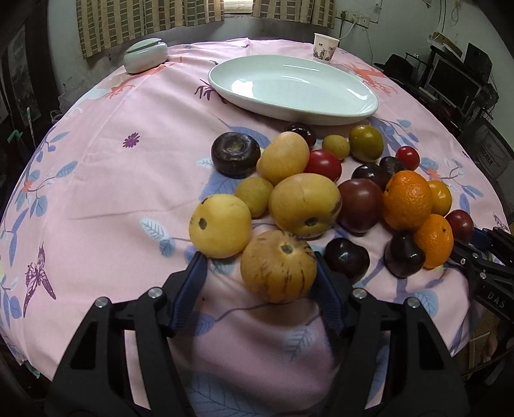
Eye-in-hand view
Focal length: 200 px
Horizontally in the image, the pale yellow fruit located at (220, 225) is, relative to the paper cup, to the left.
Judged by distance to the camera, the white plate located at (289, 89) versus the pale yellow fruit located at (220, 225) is farther.
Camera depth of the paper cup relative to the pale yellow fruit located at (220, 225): farther.
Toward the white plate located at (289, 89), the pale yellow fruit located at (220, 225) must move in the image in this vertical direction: up.
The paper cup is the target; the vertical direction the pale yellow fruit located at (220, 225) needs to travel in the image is up.
